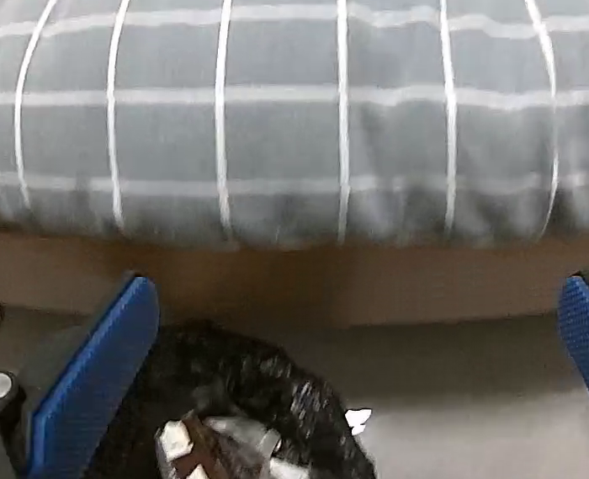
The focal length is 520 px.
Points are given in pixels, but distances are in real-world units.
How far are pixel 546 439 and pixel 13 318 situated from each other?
770 mm

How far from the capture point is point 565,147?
0.20 m

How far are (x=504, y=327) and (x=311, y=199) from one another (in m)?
0.54

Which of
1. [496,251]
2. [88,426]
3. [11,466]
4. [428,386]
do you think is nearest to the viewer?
[11,466]

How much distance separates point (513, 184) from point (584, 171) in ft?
0.11

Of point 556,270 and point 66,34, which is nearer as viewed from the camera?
point 66,34

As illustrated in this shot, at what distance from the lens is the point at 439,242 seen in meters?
0.23

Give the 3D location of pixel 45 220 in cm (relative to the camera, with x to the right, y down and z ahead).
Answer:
(-12.0, -0.4, 23.1)

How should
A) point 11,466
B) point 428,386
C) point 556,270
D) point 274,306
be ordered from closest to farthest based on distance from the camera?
1. point 11,466
2. point 556,270
3. point 274,306
4. point 428,386

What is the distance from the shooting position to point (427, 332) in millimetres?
665

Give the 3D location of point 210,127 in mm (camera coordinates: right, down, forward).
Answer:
(-34, -43, 201)

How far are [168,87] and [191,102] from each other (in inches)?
0.48

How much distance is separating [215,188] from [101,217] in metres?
0.06

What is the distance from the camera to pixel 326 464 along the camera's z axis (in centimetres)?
38.3

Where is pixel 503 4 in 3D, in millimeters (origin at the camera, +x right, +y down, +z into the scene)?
(95, -106, 205)

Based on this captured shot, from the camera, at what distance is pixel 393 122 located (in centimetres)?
19.9

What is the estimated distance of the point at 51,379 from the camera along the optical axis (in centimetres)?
8.0

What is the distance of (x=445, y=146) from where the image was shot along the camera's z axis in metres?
0.20

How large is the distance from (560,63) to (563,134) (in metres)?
0.03

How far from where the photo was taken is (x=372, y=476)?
1.200 ft

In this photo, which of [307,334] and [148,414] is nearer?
[148,414]

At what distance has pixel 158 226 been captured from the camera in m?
0.22

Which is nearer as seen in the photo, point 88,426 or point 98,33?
point 88,426
